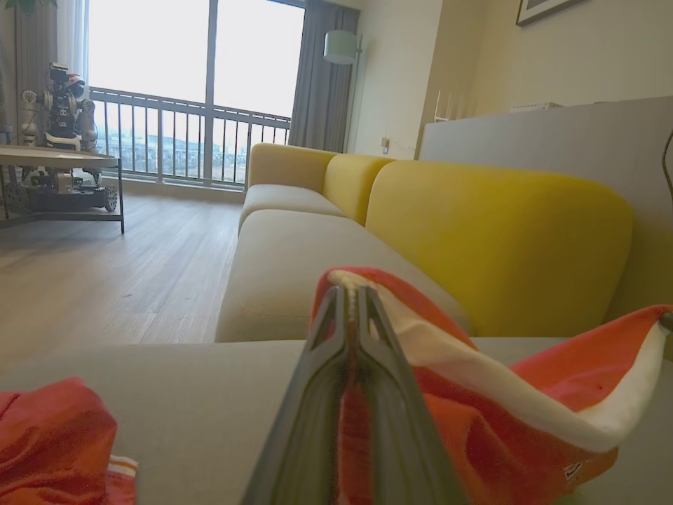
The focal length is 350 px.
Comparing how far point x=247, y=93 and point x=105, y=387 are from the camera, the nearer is point x=105, y=387.
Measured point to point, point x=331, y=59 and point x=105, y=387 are 10.7 ft apart.
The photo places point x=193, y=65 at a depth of 10.6 ft.
